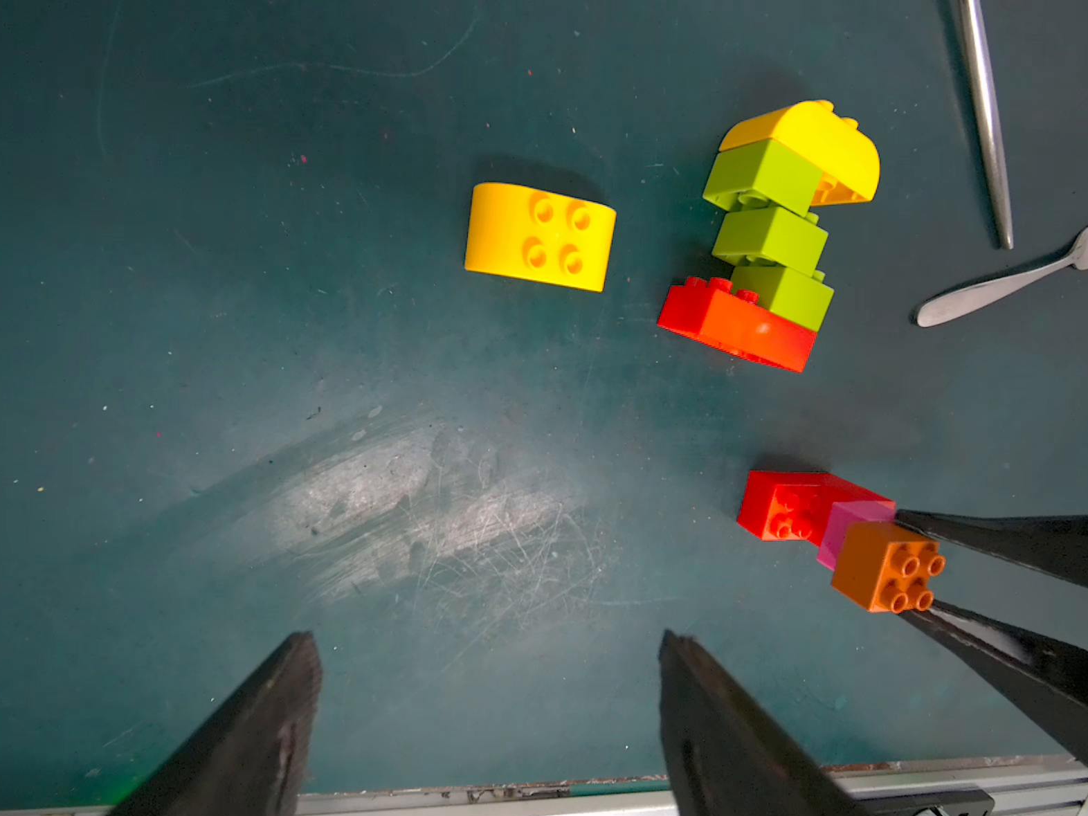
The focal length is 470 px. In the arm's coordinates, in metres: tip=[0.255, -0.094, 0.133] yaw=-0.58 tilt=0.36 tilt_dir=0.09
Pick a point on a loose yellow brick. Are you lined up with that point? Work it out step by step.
Loose yellow brick: pixel (540, 235)
Spot straight below the gripper: (414, 451)
Offset right in the image: about 0.050 m
Offset up in the image: about 0.086 m
Image right, in the arm's axes = (cos(yaw), sin(yaw)) = (cos(-0.58), sin(-0.58)) = (0.836, -0.548)
Image up, in the arm's axes = (-sin(yaw), cos(yaw)) = (0.548, 0.836)
Move = offset right * image right + offset up * image up = 0.050 * (0.836, -0.548) + 0.086 * (0.548, 0.836) = (0.089, 0.044) m
New position = tip + move = (0.255, -0.094) + (0.089, 0.044) = (0.344, -0.050) m
Distance to move = sqrt(0.089^2 + 0.044^2) = 0.099 m
Lined up (within 0.02 m)? 0.099 >= 0.02, so no
